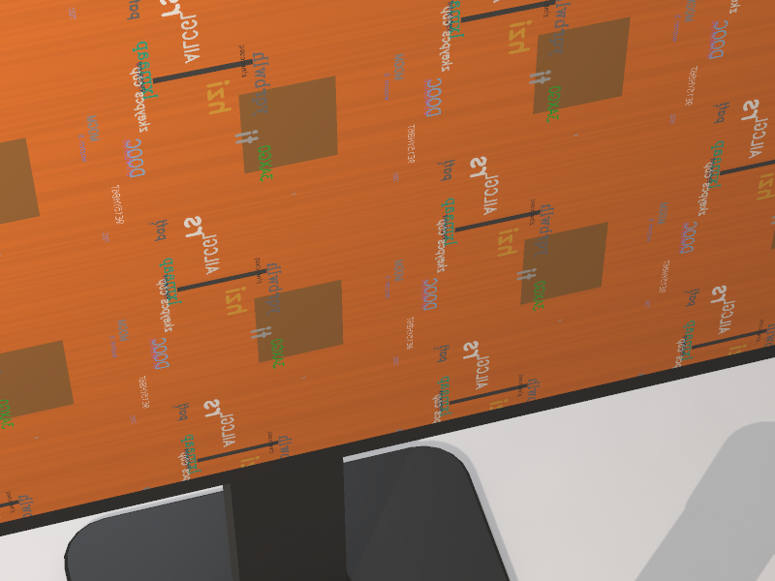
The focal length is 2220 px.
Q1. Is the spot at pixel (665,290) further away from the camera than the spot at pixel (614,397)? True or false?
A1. False

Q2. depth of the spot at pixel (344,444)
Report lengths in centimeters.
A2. 102.8

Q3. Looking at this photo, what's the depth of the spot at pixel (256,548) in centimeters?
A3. 108.9

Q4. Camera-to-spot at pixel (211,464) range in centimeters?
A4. 101.0

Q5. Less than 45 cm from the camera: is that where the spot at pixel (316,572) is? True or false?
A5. False

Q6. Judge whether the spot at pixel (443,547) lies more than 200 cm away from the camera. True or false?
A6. False

